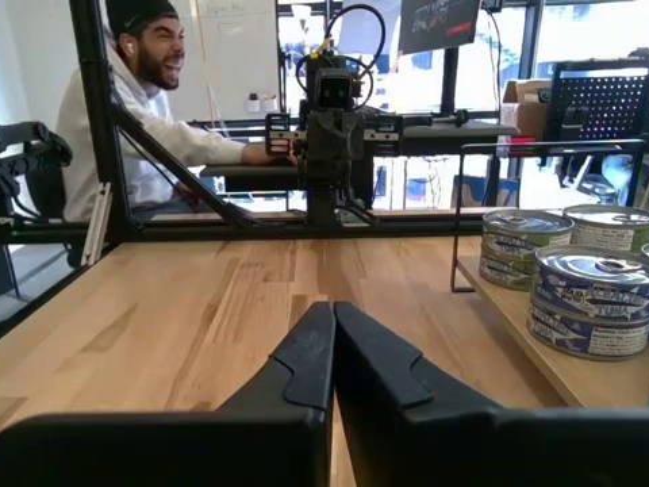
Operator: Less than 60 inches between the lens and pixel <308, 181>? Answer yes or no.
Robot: yes
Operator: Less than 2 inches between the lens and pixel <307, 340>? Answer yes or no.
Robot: no
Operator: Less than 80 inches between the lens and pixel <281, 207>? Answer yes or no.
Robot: yes
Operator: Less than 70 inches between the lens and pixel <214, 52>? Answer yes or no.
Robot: no
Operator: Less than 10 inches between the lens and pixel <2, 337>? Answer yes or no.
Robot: no
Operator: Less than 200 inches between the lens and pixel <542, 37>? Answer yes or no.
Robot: yes
